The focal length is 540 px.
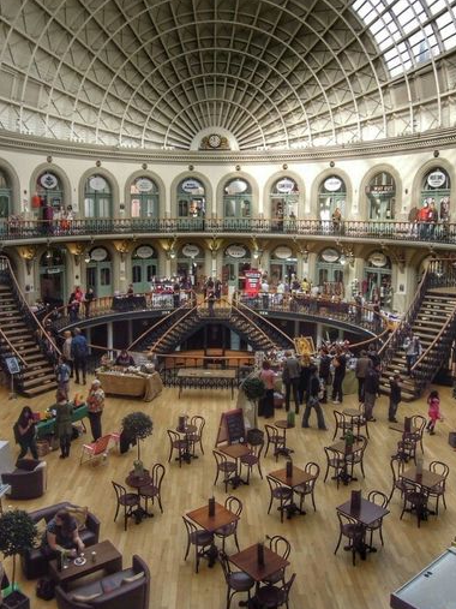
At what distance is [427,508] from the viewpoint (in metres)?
11.5

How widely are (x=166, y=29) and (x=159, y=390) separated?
23322 mm

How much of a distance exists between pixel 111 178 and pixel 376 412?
22974 millimetres

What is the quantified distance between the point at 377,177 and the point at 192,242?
495 inches

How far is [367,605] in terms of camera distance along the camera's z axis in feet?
28.8

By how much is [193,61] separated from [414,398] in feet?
86.8

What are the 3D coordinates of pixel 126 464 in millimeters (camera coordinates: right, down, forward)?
(-2507, 3933, 13456)

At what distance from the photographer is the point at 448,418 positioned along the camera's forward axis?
54.9 feet

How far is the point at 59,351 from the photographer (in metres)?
19.6

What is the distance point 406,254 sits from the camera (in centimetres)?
2837

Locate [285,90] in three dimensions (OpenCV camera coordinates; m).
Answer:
(3.66, -13.75, 34.78)

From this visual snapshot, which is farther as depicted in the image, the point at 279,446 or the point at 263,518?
the point at 279,446

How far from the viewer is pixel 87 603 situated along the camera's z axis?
7685 mm

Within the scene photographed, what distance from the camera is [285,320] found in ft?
112

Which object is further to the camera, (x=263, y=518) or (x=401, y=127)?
(x=401, y=127)

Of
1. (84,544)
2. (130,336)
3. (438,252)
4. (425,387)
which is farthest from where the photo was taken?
(130,336)

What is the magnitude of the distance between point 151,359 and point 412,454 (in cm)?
980

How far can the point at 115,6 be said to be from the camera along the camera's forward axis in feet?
94.2

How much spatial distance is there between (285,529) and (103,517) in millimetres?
3643

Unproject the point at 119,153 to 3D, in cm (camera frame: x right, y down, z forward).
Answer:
(-671, -934, 3312)

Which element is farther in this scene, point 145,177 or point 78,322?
point 145,177

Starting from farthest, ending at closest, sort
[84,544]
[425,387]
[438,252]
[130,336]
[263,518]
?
[130,336], [438,252], [425,387], [263,518], [84,544]

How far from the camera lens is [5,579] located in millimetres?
8023
